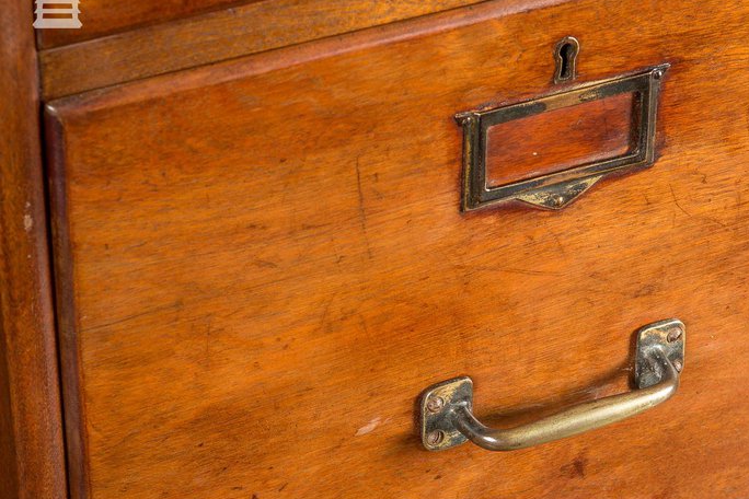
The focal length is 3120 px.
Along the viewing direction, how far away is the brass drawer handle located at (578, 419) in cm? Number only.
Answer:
121.4
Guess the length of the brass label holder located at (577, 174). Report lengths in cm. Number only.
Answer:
7.9
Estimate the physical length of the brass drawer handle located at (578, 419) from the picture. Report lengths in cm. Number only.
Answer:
10.6
